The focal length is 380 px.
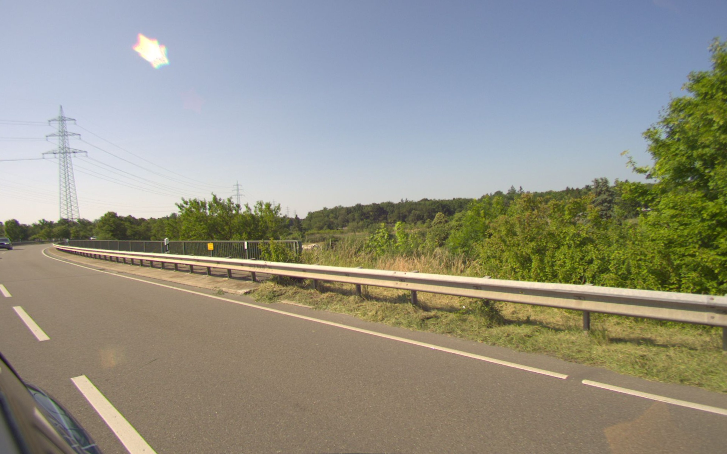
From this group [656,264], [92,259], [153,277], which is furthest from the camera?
[92,259]

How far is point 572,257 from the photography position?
7.85 metres

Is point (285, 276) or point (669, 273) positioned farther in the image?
point (285, 276)

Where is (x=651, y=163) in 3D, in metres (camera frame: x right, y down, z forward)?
(6.19, -1.28, 7.96)

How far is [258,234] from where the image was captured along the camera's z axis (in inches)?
1185

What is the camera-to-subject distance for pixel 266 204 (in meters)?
31.8

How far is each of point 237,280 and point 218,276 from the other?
138 centimetres

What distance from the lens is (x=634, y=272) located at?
6774mm

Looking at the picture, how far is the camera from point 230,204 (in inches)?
1172

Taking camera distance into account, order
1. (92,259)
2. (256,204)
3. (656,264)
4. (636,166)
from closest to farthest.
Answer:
(656,264) → (636,166) → (92,259) → (256,204)

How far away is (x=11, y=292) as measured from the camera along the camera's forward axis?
1040 centimetres

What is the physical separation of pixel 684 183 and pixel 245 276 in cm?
1064

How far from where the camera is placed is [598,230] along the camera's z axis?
7549mm

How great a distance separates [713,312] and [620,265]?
3.20m

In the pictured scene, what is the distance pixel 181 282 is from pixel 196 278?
50cm

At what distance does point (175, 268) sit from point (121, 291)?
4777mm

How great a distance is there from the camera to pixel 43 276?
1514cm

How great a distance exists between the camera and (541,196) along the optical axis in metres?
8.36

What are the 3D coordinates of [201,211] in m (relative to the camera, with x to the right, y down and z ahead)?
(-12.68, -1.14, 30.61)

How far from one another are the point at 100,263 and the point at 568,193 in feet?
75.5

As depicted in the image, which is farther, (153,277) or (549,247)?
(153,277)

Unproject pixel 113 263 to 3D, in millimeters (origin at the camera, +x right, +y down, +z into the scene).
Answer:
(-13028, 1969, 20170)
